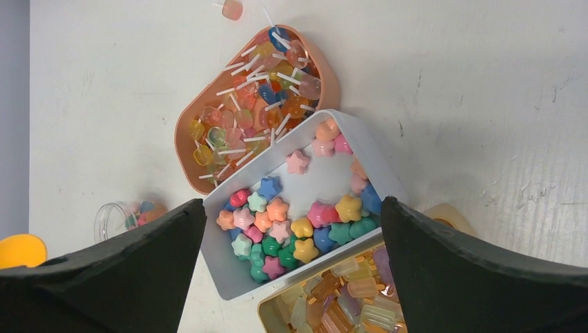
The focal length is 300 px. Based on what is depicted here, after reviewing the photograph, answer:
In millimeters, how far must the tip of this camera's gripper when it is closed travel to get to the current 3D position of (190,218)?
48

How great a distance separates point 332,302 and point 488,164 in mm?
172

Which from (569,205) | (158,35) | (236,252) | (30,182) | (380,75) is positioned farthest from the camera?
(30,182)

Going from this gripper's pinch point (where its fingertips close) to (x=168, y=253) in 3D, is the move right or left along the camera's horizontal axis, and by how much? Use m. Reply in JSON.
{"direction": "left", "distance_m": 0.043}

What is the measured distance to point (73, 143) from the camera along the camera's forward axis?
0.562 m

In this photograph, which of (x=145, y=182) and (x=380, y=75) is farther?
(x=145, y=182)

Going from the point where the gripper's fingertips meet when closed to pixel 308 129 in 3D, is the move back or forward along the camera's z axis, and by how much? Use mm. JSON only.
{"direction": "forward", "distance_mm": 100}

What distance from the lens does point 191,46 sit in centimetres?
38.3

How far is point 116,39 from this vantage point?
18.65 inches

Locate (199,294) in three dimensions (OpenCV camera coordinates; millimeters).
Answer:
(-124, 164, 390)

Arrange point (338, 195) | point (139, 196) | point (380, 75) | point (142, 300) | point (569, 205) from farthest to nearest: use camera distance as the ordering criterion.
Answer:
point (139, 196) → point (338, 195) → point (380, 75) → point (569, 205) → point (142, 300)

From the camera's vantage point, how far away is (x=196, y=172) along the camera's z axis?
1.109 ft

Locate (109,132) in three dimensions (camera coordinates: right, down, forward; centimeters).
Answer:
(-30.6, -6.1, 49.2)

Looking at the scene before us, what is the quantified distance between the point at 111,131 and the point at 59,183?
0.229 m

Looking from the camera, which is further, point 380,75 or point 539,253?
point 380,75

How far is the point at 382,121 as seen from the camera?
0.258m

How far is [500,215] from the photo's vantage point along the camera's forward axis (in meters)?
0.216

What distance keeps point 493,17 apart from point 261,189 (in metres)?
0.240

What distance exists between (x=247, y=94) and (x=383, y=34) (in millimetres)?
142

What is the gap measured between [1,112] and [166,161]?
0.545 m

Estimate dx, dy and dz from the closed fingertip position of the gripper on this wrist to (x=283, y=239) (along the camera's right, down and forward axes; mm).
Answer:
(-9, 53, 154)

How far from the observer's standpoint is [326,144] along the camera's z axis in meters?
0.270

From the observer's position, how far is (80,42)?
537 mm

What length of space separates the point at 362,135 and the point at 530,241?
0.455ft

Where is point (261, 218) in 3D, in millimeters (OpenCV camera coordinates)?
(-34, 52, 311)

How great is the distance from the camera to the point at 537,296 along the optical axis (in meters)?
0.054

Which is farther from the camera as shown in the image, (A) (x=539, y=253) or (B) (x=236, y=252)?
(B) (x=236, y=252)
